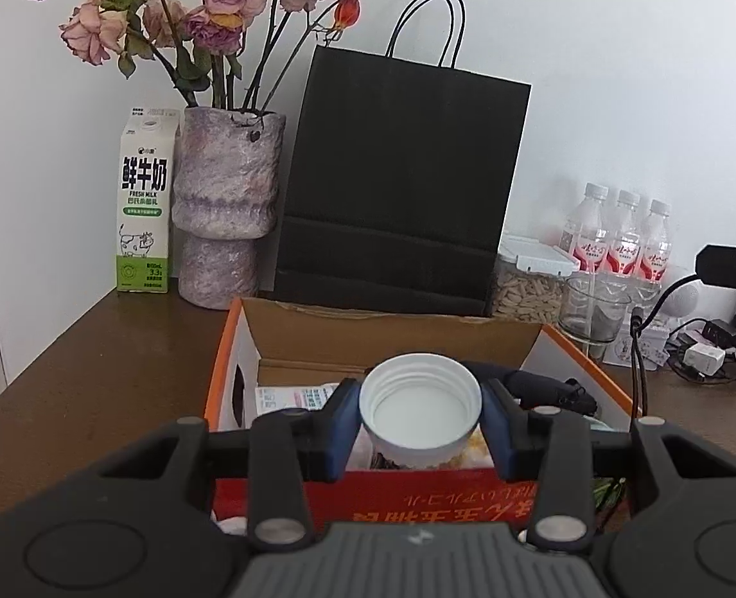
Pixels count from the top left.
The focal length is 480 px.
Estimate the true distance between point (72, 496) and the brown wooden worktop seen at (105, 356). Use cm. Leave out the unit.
43.9
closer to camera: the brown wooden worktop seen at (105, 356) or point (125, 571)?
point (125, 571)
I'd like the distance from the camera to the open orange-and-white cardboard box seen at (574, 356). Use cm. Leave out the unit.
44.8
